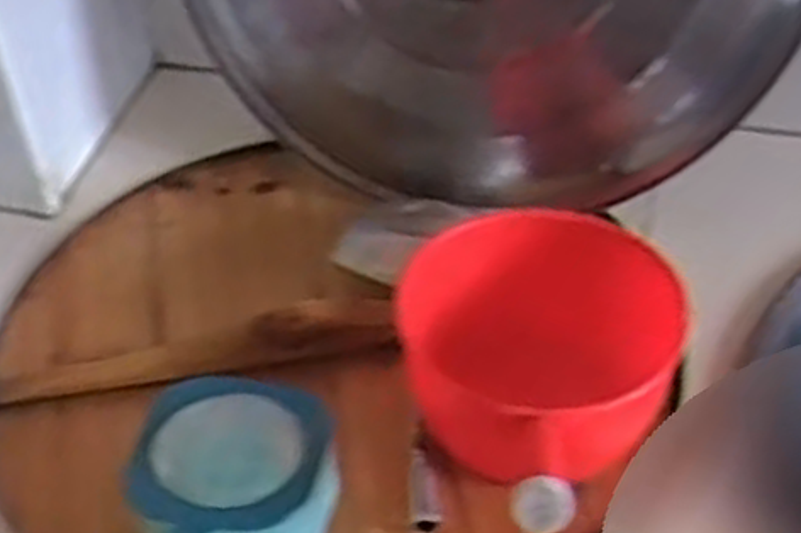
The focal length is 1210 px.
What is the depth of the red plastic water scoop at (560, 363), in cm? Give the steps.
Edge pixels: (396, 331), (688, 331)
Real size ≈ 20.1 cm
Size in the image = 688 - 396 = 292 px
Distance = focal length · real size / size in the image = 1210 · 20.1 / 292 = 83.3 cm
